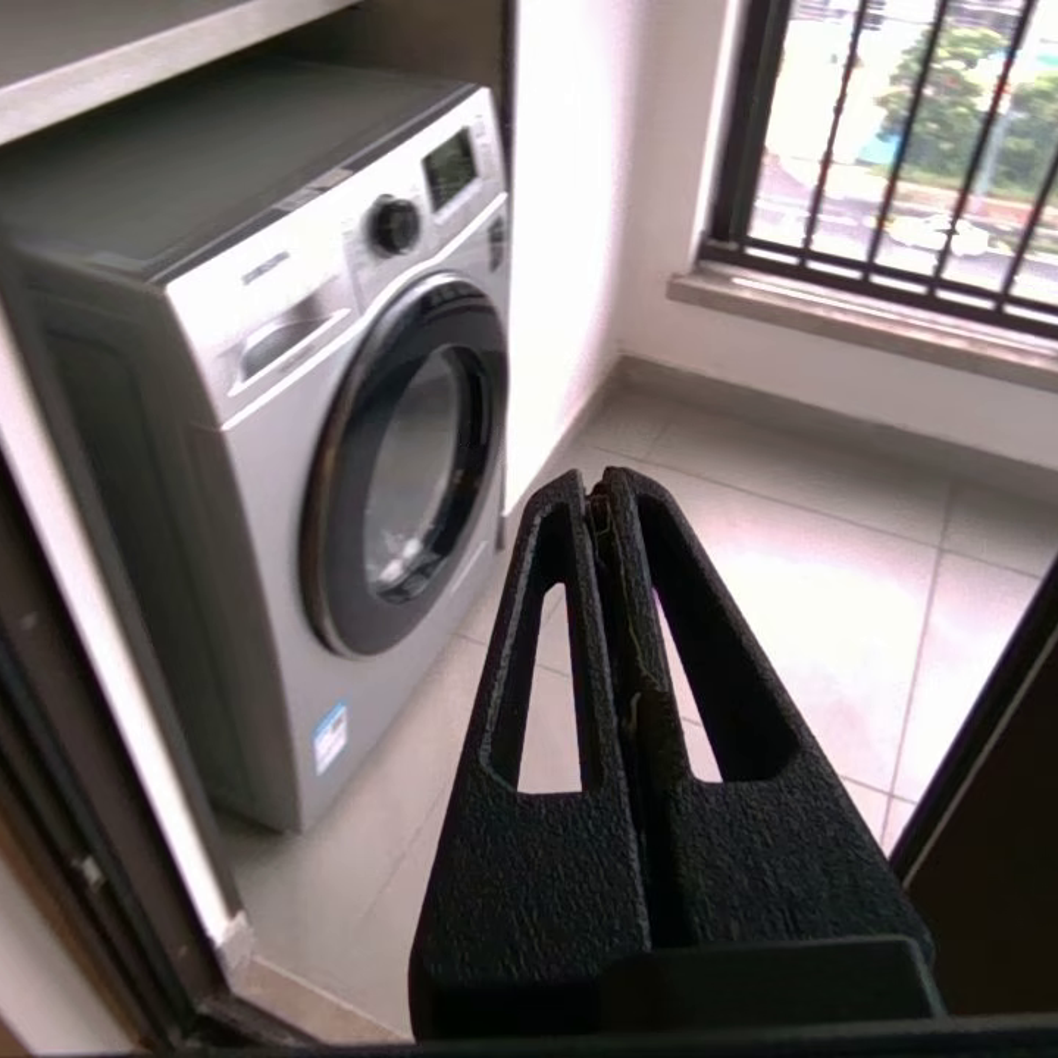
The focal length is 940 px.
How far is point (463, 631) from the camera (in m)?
1.49
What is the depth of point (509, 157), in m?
1.18
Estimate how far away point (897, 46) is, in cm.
143.7
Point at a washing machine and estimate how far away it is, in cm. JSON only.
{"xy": [312, 428], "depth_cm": 89.9}
